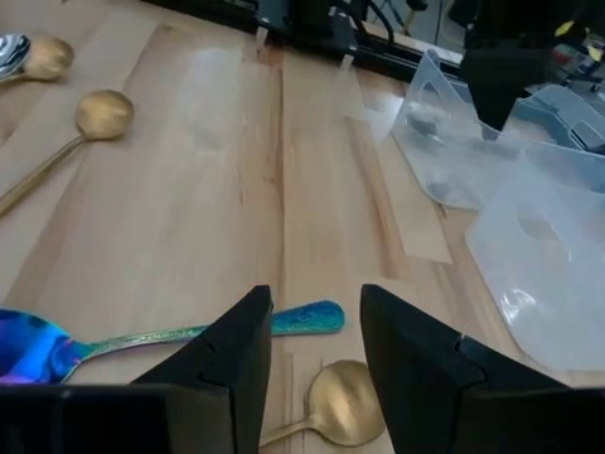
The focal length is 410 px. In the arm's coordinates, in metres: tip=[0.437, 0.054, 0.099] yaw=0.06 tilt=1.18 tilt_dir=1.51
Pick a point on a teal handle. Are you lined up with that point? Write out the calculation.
Teal handle: pixel (311, 318)
Where the gripper would land if lowered vertically: (234, 441)
Error right in the picture: about 0.037 m
Error up in the picture: about 0.069 m
Picture right, in the arm's axes = (cos(yaw), sin(yaw)) = (cos(0.06), sin(0.06)) = (0.998, 0.060)
Picture up, in the arm's axes = (-sin(yaw), cos(yaw)) = (-0.060, 0.998)
Move = error right * picture right + error up * picture up = 0.037 * (0.998, 0.060) + 0.069 * (-0.060, 0.998) = (0.033, 0.071) m
Target = tip + move = (0.437, 0.054) + (0.033, 0.071) = (0.470, 0.125) m
Length of the move = sqrt(0.033^2 + 0.071^2) = 0.078 m
Lined up (within 0.02 m)? 0.078 >= 0.02, so no
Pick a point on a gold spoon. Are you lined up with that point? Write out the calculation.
Gold spoon: pixel (343, 402)
Where the gripper would land if lowered vertically: (234, 441)
Error right in the picture: about 0.048 m
Error up in the picture: about 0.018 m
Picture right, in the arm's axes = (cos(yaw), sin(yaw)) = (cos(0.06), sin(0.06)) = (0.998, 0.060)
Picture up, in the arm's axes = (-sin(yaw), cos(yaw)) = (-0.060, 0.998)
Move = error right * picture right + error up * picture up = 0.048 * (0.998, 0.060) + 0.018 * (-0.060, 0.998) = (0.047, 0.021) m
Target = tip + move = (0.437, 0.054) + (0.047, 0.021) = (0.484, 0.075) m
Length of the move = sqrt(0.047^2 + 0.021^2) = 0.051 m
Lined up (within 0.02 m)? 0.051 >= 0.02, so no
